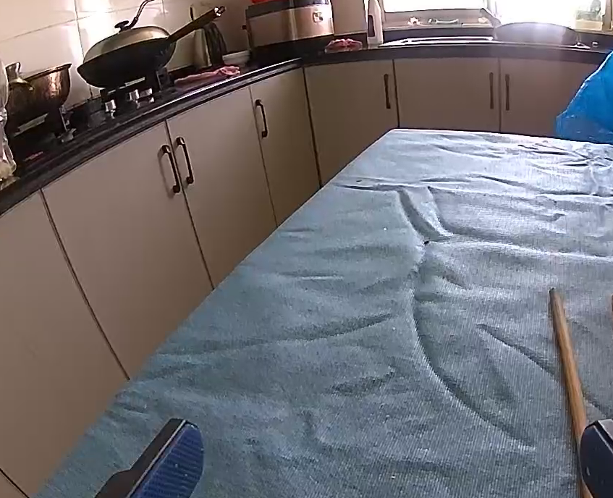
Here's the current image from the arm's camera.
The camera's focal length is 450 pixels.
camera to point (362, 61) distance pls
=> roughly 1.52 meters
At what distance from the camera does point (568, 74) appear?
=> roughly 1.21 meters
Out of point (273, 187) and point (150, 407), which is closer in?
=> point (150, 407)
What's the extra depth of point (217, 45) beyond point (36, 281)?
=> roughly 0.97 meters
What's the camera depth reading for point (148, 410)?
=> roughly 0.24 meters
